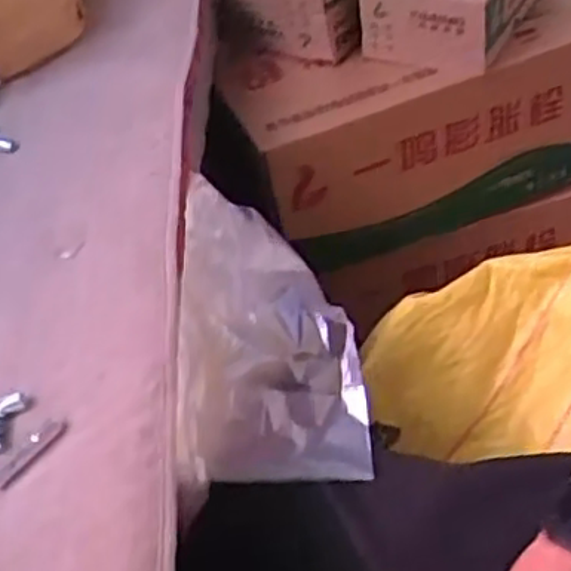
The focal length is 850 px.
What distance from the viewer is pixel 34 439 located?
0.460 meters

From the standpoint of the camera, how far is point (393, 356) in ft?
2.150

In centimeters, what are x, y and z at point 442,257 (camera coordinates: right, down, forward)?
(16.7, -3.0, 90.5)

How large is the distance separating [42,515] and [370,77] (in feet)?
1.708

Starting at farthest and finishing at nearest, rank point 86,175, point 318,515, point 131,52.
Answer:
point 131,52 > point 86,175 > point 318,515

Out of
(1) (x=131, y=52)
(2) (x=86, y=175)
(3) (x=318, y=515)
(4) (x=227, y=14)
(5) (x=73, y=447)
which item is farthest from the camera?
(4) (x=227, y=14)

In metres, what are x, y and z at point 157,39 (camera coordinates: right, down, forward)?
(-0.110, -0.211, 0.727)

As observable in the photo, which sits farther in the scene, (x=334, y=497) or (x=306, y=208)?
(x=306, y=208)

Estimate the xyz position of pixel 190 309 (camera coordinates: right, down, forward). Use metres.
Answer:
(-0.061, 0.015, 0.549)

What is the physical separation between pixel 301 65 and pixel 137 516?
0.520 metres

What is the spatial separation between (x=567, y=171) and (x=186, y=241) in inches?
18.60

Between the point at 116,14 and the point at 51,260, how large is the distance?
310 millimetres

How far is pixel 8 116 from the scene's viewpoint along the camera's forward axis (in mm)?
681

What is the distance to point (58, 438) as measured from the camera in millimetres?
458

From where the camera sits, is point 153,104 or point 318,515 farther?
point 153,104

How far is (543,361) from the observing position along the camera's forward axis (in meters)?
0.641

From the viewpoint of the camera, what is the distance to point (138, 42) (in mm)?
733

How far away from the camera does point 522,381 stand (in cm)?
64.6

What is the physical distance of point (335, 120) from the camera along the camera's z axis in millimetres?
761

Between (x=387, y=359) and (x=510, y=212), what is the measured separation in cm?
31.5

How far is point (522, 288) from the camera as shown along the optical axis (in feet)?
2.095

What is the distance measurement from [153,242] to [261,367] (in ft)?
0.355

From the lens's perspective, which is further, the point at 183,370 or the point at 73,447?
the point at 183,370
